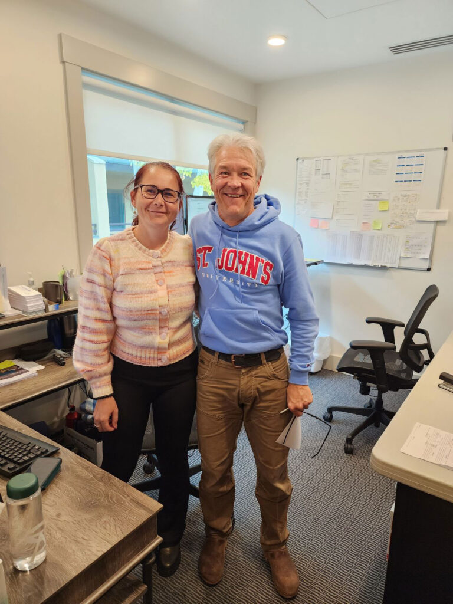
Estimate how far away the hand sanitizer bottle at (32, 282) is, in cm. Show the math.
Edges: (29, 271), (33, 289)
Real span ≈ 10.3 cm
Span in pixels = √((33 − 29)² + (289 − 271)²) = 18 px
Focal length ≈ 380 px
Depth = focal length × real span ÷ span in pixels = 380 × 10.3 ÷ 18 = 217.4 cm
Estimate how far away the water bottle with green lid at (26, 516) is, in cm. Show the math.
Edges: (21, 474), (30, 570)
Real span ≈ 19.0 cm
Span in pixels = √((30 − 21)² + (570 − 474)²) = 96 px
Depth = focal length × real span ÷ span in pixels = 380 × 19.0 ÷ 96 = 75.2 cm
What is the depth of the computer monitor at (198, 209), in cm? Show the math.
Edges: (187, 196), (187, 232)
Real span ≈ 28.9 cm
Span in pixels = 232 − 196 = 36 px
Depth = focal length × real span ÷ span in pixels = 380 × 28.9 ÷ 36 = 305.1 cm
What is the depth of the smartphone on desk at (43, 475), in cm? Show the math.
Edges: (61, 458), (39, 486)
Real span ≈ 9.4 cm
Span in pixels = √((61 − 39)² + (486 − 458)²) = 36 px
Depth = focal length × real span ÷ span in pixels = 380 × 9.4 ÷ 36 = 99.2 cm
